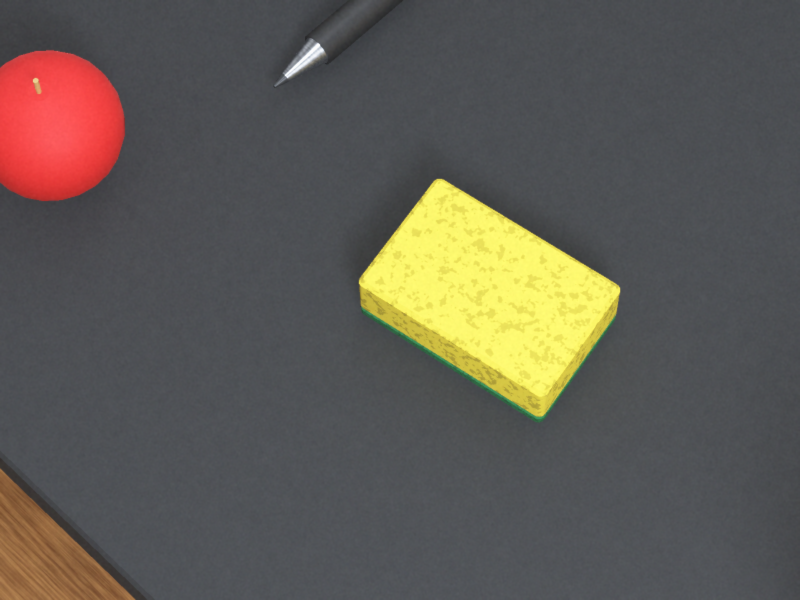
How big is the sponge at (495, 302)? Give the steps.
Physical size ~ 10.5 cm
Edges: (391, 237), (586, 359)
Size in pixels = sqrt((586 - 391)**2 + (359 - 237)**2) = 230 px
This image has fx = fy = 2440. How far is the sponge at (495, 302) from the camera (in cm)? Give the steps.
Distance = focal length * physical size / size in pixels = 2440 * 10.5 / 230 = 111.4 cm
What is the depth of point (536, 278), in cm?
110.5
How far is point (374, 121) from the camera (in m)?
1.178
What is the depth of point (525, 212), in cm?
115.6
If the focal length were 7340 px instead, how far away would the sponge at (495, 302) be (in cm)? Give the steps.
Distance = focal length * physical size / size in pixels = 7340 * 10.5 / 230 = 335.1 cm
